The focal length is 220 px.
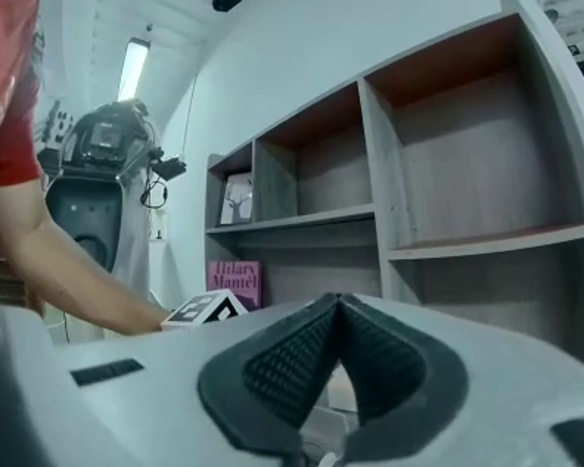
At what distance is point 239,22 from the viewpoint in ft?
3.507

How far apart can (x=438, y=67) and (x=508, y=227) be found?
0.273 meters

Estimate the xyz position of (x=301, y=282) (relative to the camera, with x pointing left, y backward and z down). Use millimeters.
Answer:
(-23, -583, 126)

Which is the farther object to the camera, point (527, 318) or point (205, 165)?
point (205, 165)

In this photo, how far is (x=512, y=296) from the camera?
0.783 ft

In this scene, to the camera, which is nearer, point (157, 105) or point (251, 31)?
point (251, 31)

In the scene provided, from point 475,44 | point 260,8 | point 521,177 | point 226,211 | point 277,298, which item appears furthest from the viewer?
point 260,8

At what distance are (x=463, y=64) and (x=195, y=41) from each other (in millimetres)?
2623

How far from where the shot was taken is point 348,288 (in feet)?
1.553

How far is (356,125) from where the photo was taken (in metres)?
0.431

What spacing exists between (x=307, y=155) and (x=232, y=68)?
953mm

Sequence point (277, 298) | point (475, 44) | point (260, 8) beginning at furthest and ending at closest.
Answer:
1. point (260, 8)
2. point (277, 298)
3. point (475, 44)

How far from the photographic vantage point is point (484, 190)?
0.260 meters

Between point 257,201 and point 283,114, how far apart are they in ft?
1.182

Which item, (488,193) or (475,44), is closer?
(475,44)

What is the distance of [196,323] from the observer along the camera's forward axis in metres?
0.218

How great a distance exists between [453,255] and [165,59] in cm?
307.3

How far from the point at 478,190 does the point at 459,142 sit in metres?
0.089

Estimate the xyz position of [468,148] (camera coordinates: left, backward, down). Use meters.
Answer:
(-0.282, -0.270, -0.129)

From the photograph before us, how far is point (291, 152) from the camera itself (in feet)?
1.898

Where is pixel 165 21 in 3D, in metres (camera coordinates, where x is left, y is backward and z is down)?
(1.339, -1.452, -1.901)

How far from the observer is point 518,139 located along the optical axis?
0.677ft

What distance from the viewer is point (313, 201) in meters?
0.548
